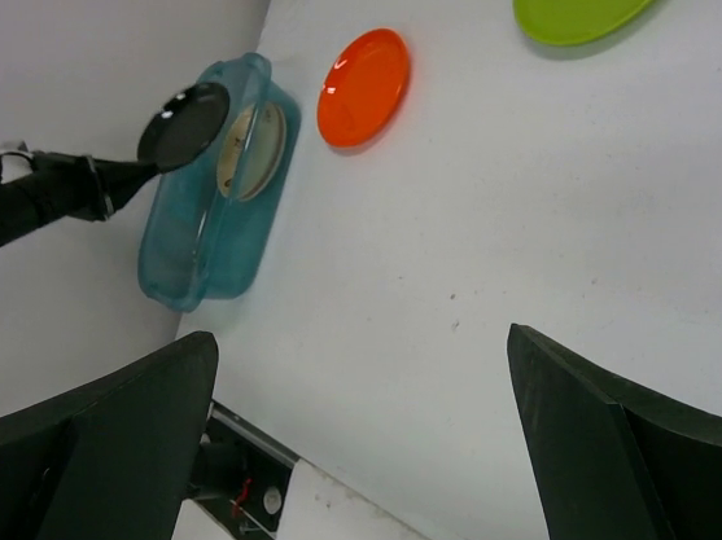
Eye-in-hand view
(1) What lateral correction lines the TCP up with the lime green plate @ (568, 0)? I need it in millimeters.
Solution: Maybe 172 mm to the right.
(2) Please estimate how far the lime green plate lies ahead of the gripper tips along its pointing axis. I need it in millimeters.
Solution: Approx. 386 mm.
